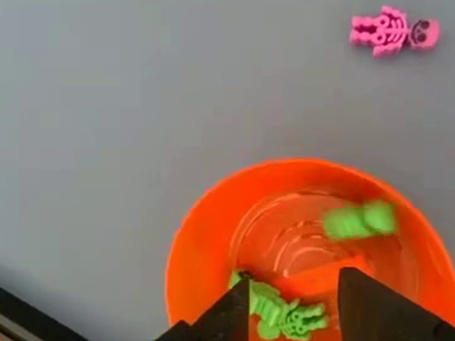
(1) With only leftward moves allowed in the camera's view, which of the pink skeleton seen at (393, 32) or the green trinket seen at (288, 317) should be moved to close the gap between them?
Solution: the pink skeleton
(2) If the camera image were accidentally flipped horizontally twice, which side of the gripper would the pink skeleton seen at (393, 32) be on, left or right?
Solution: right
